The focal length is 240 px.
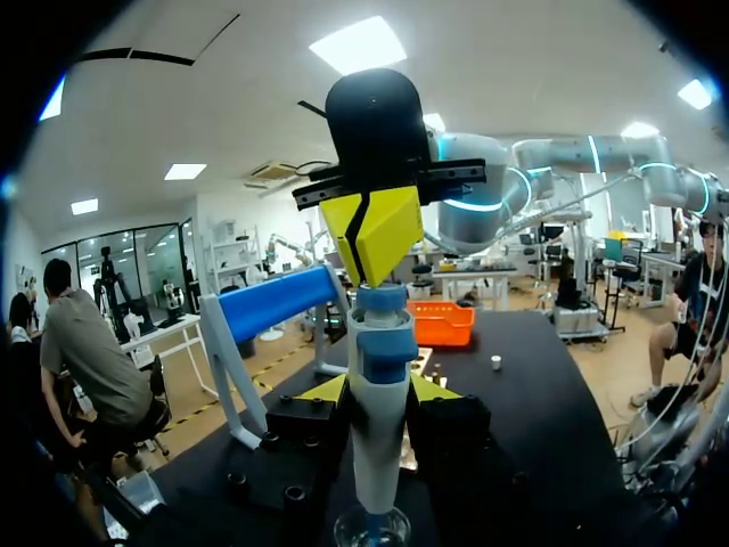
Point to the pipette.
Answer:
(378, 399)

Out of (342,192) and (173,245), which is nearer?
(342,192)

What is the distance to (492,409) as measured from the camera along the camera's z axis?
357 millimetres

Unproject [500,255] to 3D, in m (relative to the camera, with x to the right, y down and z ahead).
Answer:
(1.149, -0.269, 2.016)

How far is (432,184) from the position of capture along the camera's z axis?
0.501 feet

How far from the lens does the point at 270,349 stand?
2.59 metres

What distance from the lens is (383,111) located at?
0.13 meters

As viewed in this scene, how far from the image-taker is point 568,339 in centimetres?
172.0

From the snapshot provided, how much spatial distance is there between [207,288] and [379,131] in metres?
5.06

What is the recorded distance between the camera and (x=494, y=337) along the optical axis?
632mm

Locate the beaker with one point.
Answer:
(373, 529)

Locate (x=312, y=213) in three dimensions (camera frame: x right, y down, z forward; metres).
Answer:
(-1.827, -2.054, 6.599)

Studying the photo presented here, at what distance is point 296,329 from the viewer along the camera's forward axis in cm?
320.0

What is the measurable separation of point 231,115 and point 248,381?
270.4 cm

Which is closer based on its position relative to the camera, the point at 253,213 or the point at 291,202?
the point at 253,213

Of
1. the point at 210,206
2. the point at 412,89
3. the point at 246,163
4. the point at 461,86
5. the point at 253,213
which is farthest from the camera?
the point at 253,213

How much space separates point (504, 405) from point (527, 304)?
3208mm

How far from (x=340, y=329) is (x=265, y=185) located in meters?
3.65

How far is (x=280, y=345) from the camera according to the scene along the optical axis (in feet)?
8.71
